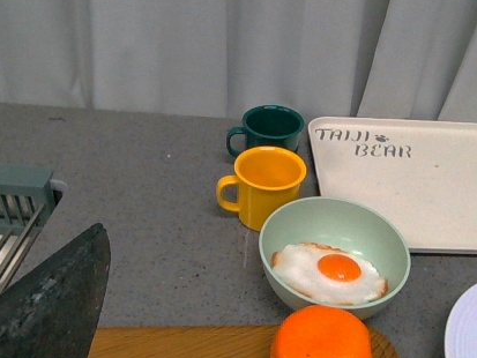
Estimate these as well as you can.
Turn this picture through a full turn: is the orange near (321, 345) then on the right or left of it?
(1) right
(2) left
(1) right
Between saying the orange near (321, 345) is on the photo's right and saying it is on the photo's left, which is accurate, the second or the first?
(1) the second
(2) the first
(2) the first
